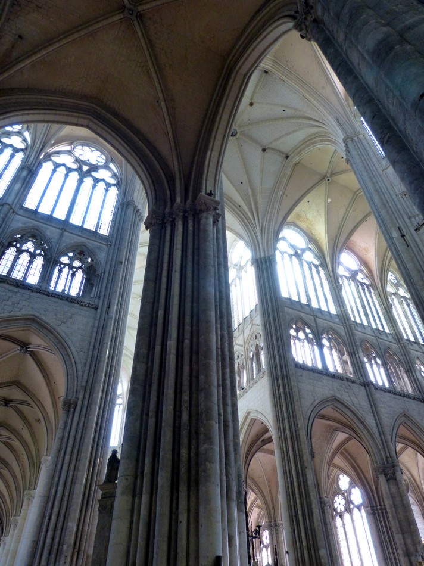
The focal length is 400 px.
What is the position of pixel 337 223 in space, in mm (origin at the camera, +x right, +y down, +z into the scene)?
(6702, -3200, 21281)

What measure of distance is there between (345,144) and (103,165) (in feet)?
31.9

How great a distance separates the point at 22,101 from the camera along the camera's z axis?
934 centimetres

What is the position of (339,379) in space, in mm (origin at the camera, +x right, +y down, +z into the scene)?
(4939, 3736, 15461)

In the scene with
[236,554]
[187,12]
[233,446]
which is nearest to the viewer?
[236,554]

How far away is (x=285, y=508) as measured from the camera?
35.8 ft

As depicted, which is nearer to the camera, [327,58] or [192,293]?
[327,58]

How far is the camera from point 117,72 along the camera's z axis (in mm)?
9906

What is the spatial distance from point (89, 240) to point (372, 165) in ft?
30.7

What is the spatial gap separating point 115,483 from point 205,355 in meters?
2.23

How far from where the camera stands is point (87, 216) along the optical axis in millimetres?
14766

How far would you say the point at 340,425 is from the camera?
1609 cm

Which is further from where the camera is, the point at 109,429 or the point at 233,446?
the point at 109,429

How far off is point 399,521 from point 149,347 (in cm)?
1065

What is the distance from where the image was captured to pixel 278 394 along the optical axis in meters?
13.2

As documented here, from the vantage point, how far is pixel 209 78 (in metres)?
9.97

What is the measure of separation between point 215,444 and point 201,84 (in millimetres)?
8574

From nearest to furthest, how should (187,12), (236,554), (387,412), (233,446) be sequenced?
(236,554) < (233,446) < (187,12) < (387,412)

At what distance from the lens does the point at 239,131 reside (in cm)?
1734

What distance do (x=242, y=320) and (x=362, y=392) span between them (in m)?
6.04

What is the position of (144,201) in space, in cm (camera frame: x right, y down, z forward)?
(-268, -325, 1578)

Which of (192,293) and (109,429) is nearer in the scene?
(192,293)

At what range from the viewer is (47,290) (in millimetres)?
11648
